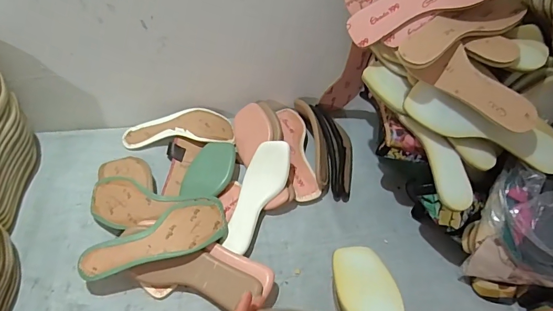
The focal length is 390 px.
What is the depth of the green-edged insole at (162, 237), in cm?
61.0
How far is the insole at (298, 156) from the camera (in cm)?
79.5
